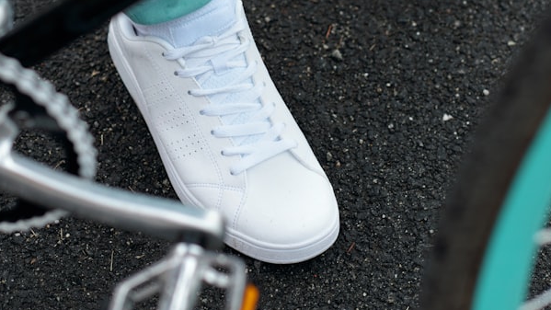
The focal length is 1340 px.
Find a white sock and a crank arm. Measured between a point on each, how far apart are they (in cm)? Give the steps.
White sock: pixel (195, 22), depth ≈ 96.6 cm
Crank arm: pixel (18, 172), depth ≈ 76.2 cm
Offset across the image ≈ 12.7 cm
Depth offset = 96.6 - 76.2 = 20.4 cm
Distance = √(offset across the image² + depth offset²) = √(12.7² + 20.4²) = 24.0 cm
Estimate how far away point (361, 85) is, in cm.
106.1
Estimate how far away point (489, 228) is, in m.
0.675
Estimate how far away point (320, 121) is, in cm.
104.2
